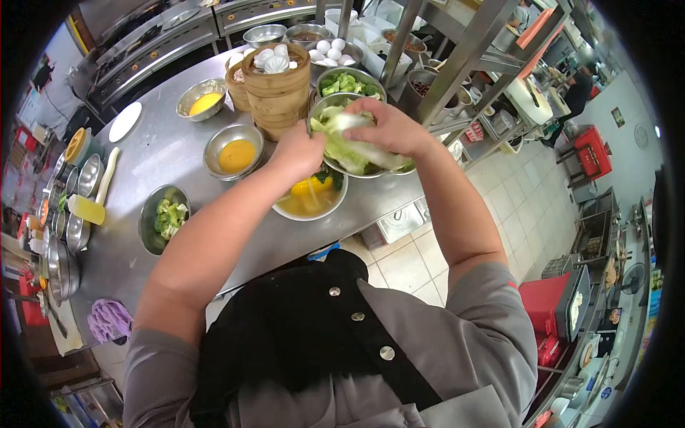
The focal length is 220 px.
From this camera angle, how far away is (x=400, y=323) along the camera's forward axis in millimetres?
206

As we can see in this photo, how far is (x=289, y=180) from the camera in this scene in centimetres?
28.4

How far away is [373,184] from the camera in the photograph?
542 mm

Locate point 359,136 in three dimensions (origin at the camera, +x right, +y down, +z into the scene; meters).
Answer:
(0.036, -0.123, 0.310)

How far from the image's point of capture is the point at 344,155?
15.20 inches

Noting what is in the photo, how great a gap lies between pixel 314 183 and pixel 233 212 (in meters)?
0.231

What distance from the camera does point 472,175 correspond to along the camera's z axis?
5.031ft

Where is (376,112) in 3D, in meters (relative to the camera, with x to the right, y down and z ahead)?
(0.065, -0.167, 0.312)

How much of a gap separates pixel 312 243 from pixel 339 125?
27.7cm

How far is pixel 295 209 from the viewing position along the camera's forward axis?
435 millimetres

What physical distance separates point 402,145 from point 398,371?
279 mm

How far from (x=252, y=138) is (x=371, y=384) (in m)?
0.534

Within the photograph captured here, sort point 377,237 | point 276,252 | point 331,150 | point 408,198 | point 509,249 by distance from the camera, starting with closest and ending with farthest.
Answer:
point 331,150 < point 276,252 < point 408,198 < point 377,237 < point 509,249

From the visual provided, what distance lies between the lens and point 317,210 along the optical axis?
17.33 inches

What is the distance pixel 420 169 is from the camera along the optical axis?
31.7 centimetres

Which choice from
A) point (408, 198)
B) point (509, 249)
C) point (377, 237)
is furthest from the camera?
point (509, 249)

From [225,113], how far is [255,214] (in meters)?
0.488

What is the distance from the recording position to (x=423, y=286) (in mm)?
1256

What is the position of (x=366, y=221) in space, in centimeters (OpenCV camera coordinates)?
(7.7, 0.6, 53.3)

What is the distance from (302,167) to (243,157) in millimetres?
300

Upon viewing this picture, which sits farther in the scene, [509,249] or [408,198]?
[509,249]
